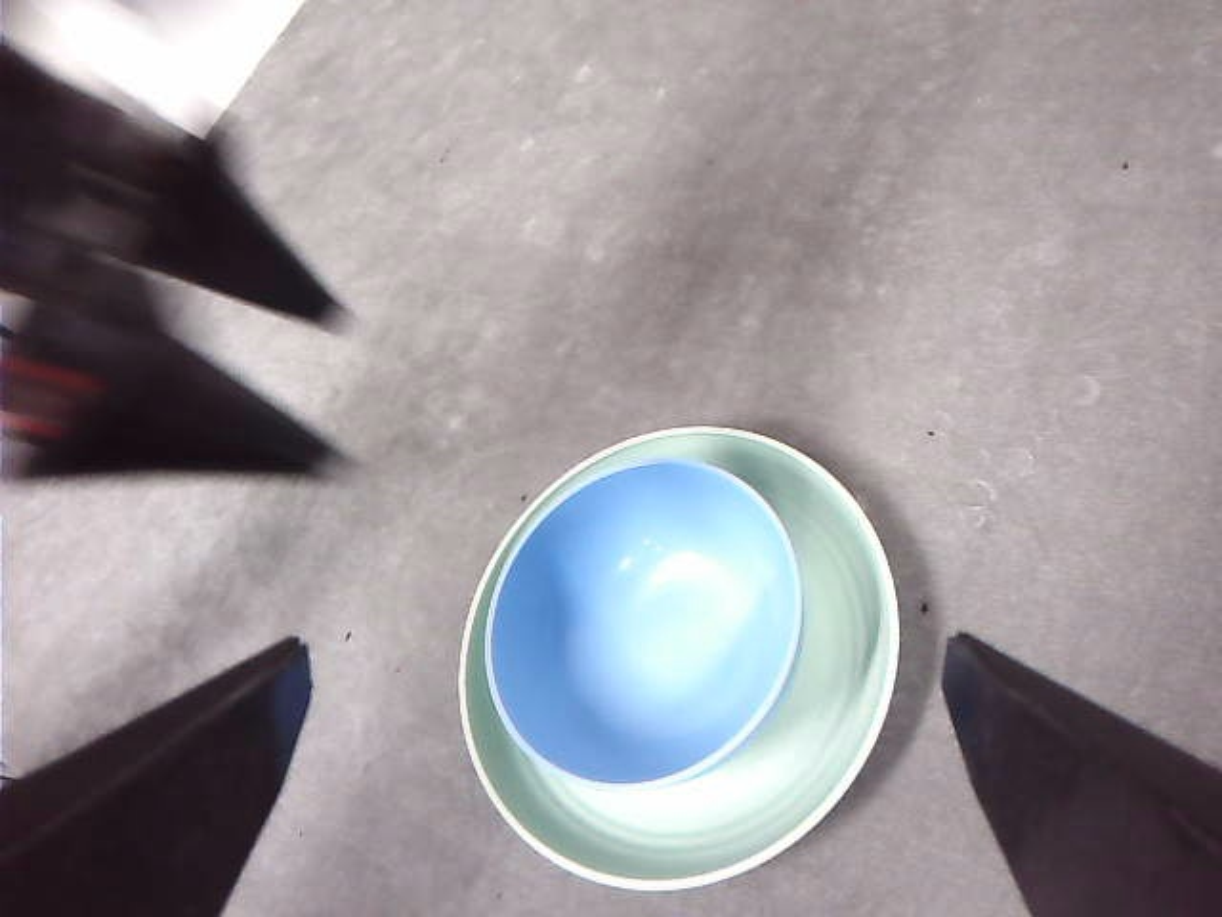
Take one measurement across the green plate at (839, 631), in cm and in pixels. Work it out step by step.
Actual size ≈ 19.2 cm
Edge pixels: (461, 658), (898, 658)
Size in the image = 898 − 461 = 437 px
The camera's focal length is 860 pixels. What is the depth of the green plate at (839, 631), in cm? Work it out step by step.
Distance = focal length × actual size / size in the image = 860 × 19.2 / 437 = 37.8 cm
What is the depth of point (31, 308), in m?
0.203
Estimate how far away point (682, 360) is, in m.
0.467
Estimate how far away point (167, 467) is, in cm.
21.5
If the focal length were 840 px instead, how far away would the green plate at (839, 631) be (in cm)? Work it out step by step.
Distance = focal length × actual size / size in the image = 840 × 19.2 / 437 = 36.9 cm
